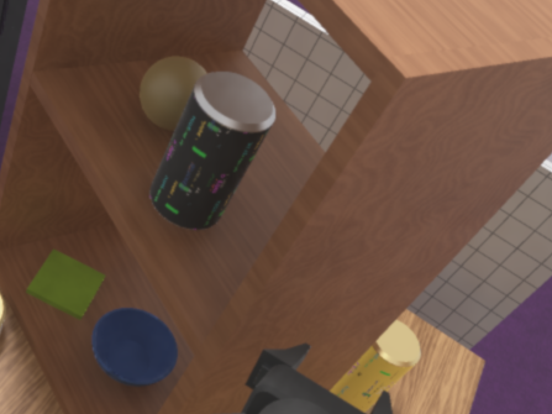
<question>distance from the tile at [66, 284] to the bowl at [133, 346]? No need to be exact.</question>
<answer>About 11 centimeters.</answer>
<question>how much further is the bowl at [133, 346] than the can at [211, 150] from the cam
No need to be exact.</question>
<answer>About 29 centimeters.</answer>
<question>Between the tile at [66, 284] and pixel [24, 45], which is at greater depth?</question>
<answer>Pixel [24, 45].</answer>
<question>Which is the closer of the two, pixel [329, 292] or pixel [35, 333]?</question>
<answer>Pixel [329, 292].</answer>
<question>Pixel [232, 362] is it farther from camera than pixel [298, 268]? True or false?</question>
<answer>True.</answer>
<question>Pixel [150, 408] to the can at [211, 150], how far? No need to be exact.</question>
<answer>About 37 centimeters.</answer>
